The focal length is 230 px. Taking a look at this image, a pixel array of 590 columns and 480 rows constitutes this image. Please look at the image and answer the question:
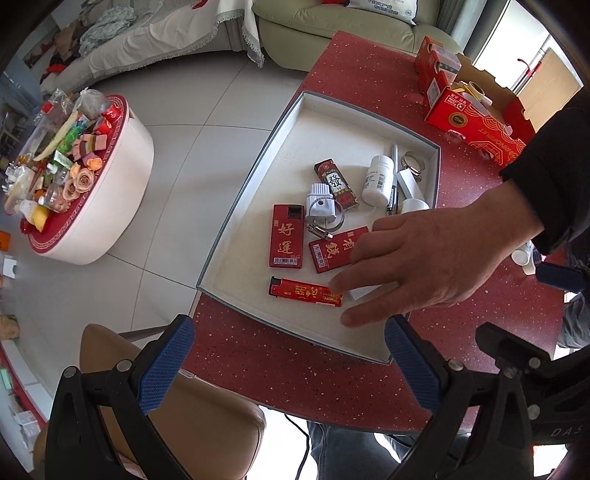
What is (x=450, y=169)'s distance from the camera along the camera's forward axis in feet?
0.908

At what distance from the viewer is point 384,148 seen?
0.275m

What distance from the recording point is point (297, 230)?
242mm

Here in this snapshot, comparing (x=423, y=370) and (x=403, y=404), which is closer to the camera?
(x=423, y=370)

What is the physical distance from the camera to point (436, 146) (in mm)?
244

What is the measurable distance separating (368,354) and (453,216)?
0.168m

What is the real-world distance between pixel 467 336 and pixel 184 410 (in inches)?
18.76

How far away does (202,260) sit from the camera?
2.706 ft

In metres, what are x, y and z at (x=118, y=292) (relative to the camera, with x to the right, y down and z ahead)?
(-0.773, 0.184, 0.805)

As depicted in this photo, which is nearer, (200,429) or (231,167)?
(200,429)

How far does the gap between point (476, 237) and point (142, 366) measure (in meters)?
0.211

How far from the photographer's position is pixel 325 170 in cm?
25.5

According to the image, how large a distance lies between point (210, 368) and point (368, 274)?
204mm

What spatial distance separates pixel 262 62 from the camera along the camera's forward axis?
0.912m

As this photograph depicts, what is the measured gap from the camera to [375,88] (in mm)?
310

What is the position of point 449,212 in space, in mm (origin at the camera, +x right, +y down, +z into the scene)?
(127, -31, 146)

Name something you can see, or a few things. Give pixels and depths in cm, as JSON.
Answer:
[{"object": "dark red lighter", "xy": [337, 185], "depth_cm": 25.1}, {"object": "red table", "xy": [295, 369], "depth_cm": 22.9}, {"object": "white bottle", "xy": [378, 180], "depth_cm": 22.9}, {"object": "metal clamp", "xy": [413, 163], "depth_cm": 27.2}, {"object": "long red lighter", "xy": [304, 292], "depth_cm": 23.1}, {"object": "white plug", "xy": [320, 205], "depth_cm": 23.9}]

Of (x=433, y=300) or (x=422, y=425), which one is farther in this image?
(x=422, y=425)
